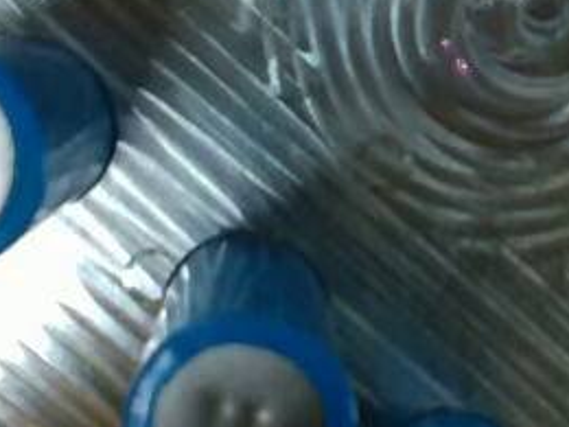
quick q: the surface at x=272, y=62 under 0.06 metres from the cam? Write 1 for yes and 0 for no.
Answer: 0
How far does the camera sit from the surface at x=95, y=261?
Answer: roughly 0.145 metres
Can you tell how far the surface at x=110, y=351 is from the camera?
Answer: roughly 0.147 metres
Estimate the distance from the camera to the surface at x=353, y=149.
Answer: roughly 0.144 metres
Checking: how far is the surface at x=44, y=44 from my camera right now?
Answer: roughly 0.138 metres
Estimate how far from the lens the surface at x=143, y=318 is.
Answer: roughly 0.147 metres
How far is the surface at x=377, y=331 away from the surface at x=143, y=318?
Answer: roughly 0.026 metres
